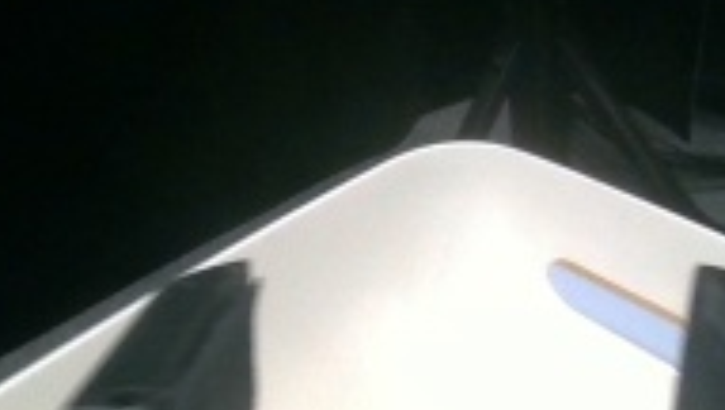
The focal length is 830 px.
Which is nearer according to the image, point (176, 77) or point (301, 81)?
point (176, 77)

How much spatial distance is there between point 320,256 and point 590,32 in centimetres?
124.7

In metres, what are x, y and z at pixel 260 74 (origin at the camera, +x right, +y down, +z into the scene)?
(-0.148, -0.189, 1.233)

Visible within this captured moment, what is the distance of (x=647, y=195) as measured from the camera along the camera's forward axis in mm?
1475

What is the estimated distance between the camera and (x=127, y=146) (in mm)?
1156

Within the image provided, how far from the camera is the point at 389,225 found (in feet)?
1.025

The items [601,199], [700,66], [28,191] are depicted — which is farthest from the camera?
[700,66]

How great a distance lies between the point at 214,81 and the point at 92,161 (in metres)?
0.202

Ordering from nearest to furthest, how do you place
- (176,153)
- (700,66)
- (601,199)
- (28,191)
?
(601,199) → (28,191) → (176,153) → (700,66)

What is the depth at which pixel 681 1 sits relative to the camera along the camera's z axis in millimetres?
1305

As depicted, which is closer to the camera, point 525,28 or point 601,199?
point 601,199

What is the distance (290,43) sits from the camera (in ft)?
4.068

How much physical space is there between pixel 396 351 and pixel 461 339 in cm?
2.8

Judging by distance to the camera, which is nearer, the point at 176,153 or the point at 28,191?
the point at 28,191

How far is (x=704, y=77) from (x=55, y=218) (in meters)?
1.084

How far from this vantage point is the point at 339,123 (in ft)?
4.470

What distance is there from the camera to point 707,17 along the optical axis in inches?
52.44

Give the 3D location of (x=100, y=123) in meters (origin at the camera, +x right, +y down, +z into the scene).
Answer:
(-0.346, -0.106, 1.118)

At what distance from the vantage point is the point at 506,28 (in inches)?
57.10

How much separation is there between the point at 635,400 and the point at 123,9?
3.033 ft

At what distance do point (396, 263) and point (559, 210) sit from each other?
2.71 inches

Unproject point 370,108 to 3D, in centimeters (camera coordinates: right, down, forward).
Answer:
(1.4, -15.7, 138.4)

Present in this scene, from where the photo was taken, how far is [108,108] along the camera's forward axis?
1.114 meters
